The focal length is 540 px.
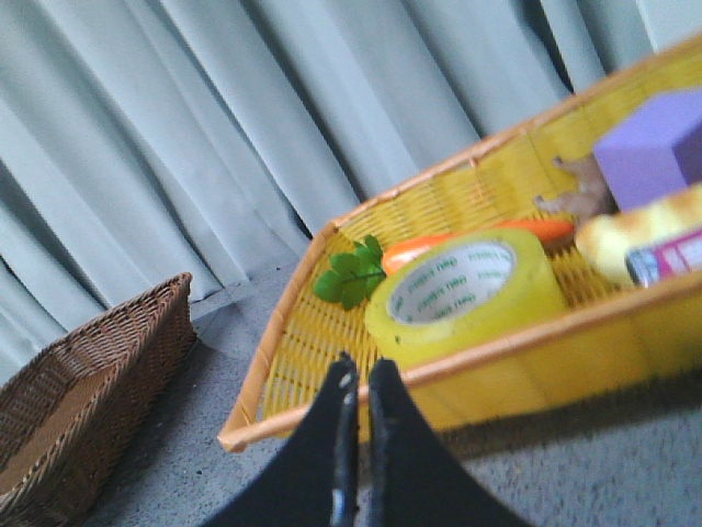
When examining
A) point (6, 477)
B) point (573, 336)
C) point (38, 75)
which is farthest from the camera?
point (38, 75)

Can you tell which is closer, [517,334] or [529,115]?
[517,334]

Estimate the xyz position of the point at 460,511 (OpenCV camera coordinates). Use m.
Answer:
(0.012, 0.030, 0.063)

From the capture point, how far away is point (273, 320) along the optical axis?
1.215 ft

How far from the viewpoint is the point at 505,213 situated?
45.9cm

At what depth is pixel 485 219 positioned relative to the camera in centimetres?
46.5

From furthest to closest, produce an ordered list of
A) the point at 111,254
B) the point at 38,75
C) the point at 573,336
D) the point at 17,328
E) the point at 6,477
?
the point at 17,328
the point at 111,254
the point at 38,75
the point at 6,477
the point at 573,336

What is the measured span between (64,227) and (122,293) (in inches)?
4.66

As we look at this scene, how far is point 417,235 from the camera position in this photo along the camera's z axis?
1.600 feet

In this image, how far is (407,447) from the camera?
0.079 meters

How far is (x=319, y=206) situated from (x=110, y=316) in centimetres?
29.0

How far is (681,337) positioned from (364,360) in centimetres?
21.2

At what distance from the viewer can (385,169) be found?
0.655 m

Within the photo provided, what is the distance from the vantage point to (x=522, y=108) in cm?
59.9

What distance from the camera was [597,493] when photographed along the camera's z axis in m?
0.220

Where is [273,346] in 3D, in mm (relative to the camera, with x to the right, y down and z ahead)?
(-53, 61, 347)

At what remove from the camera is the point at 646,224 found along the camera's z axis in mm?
286

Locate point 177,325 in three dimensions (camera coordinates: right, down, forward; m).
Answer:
(-0.189, 0.078, 0.573)

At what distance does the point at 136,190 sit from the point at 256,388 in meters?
0.486

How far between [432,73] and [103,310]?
0.582 meters

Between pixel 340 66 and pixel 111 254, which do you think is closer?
pixel 340 66

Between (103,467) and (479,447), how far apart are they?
1.037 feet
